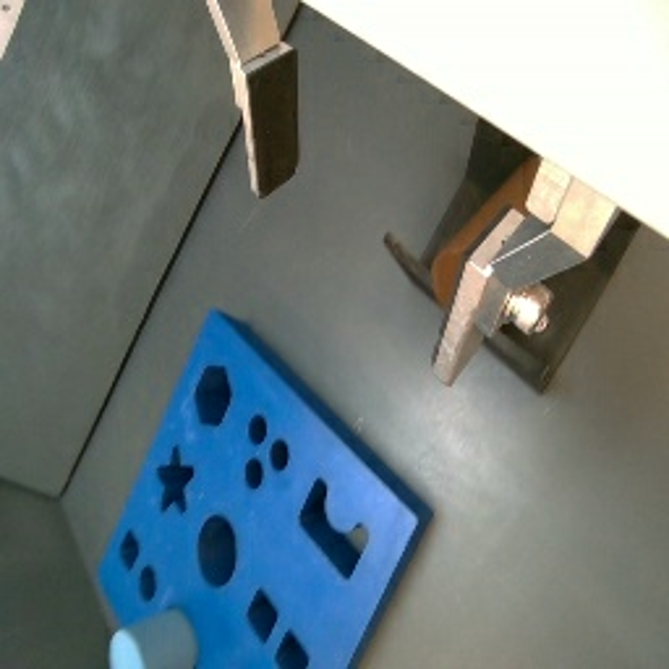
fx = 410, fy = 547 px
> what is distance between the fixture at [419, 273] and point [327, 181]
15.6 cm
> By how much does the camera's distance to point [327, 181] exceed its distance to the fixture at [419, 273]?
11.8 cm
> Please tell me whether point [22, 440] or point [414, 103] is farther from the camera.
point [22, 440]
